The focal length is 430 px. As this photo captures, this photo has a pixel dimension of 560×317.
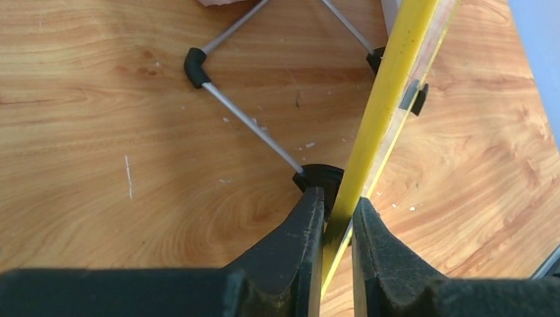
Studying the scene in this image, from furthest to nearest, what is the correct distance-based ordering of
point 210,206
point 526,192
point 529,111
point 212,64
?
1. point 529,111
2. point 526,192
3. point 212,64
4. point 210,206

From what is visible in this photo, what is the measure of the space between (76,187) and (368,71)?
0.263 m

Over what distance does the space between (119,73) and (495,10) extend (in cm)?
63.5

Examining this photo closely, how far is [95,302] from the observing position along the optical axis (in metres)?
0.035

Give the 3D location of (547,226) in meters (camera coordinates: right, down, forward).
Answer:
(0.383, 0.098, 0.560)

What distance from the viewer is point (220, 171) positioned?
0.866ft

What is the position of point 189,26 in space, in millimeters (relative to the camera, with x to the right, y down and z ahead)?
(-57, -84, 277)

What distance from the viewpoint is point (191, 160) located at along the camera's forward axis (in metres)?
0.253

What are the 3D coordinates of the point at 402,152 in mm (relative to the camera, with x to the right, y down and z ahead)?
(114, -5, 384)

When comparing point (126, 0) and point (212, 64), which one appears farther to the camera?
point (212, 64)

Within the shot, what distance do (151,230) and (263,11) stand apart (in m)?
0.181

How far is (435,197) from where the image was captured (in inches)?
15.71

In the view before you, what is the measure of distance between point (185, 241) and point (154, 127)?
6.5cm

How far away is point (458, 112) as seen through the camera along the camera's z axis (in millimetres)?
475

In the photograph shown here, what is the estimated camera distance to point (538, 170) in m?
0.593

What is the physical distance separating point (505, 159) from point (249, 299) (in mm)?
570

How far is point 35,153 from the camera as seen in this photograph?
20.9 centimetres

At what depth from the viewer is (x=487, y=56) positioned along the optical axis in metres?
0.581

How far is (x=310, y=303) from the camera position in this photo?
9.7 cm

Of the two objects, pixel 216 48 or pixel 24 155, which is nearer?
pixel 24 155

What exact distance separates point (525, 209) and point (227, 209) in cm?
44.6

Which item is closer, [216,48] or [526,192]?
[216,48]

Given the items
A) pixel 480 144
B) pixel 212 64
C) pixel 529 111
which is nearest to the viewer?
pixel 212 64
